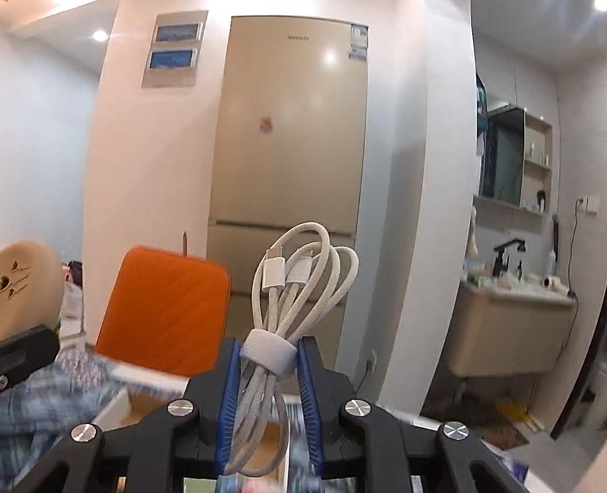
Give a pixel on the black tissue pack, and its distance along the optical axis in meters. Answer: There isn't a black tissue pack in this view.
